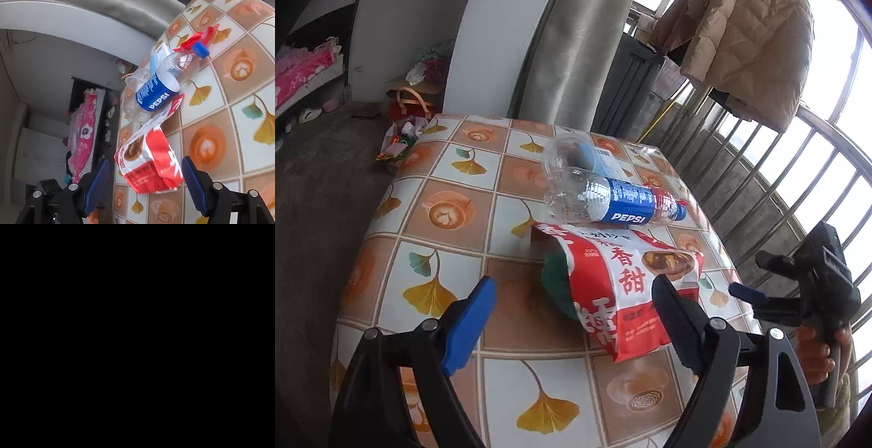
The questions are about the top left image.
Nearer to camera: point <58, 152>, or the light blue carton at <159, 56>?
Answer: light blue carton at <159, 56>
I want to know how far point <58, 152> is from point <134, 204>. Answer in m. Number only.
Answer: 3.893
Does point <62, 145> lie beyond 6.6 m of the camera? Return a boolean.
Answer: false
